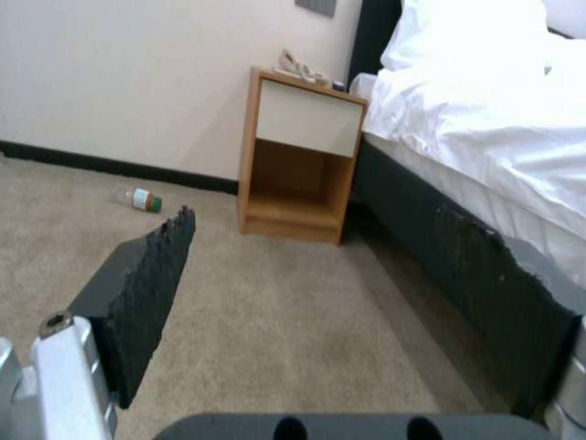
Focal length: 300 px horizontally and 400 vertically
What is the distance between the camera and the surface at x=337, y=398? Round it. 0.63 m
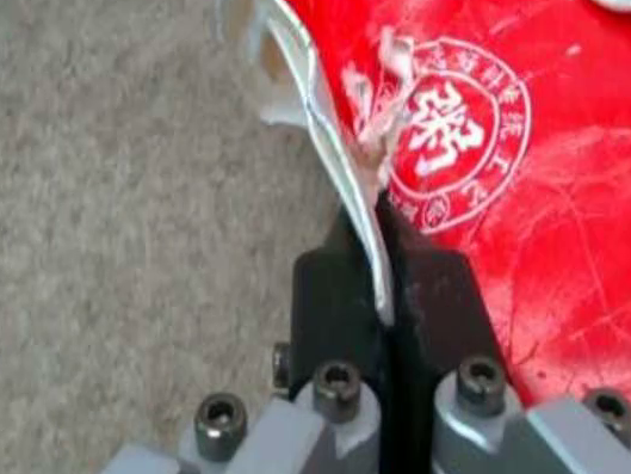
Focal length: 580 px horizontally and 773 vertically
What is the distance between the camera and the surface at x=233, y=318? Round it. 0.15 m
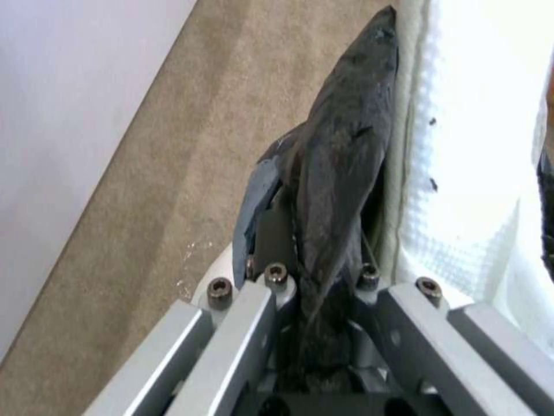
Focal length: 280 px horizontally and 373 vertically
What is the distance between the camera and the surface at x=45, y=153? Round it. 0.40 m
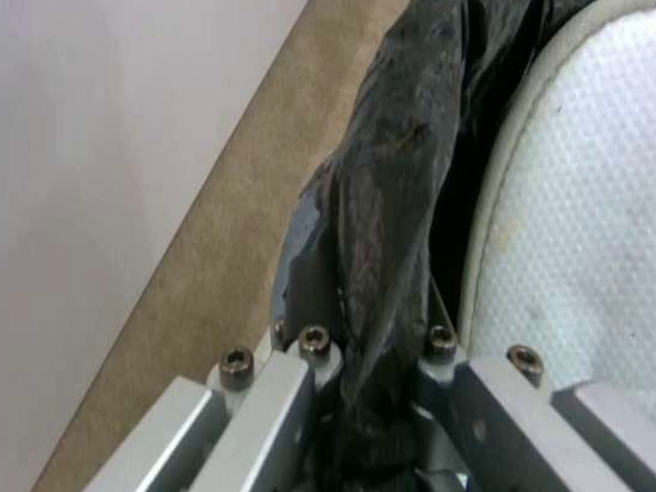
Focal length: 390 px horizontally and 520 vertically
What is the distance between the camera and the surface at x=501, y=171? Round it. 0.15 m
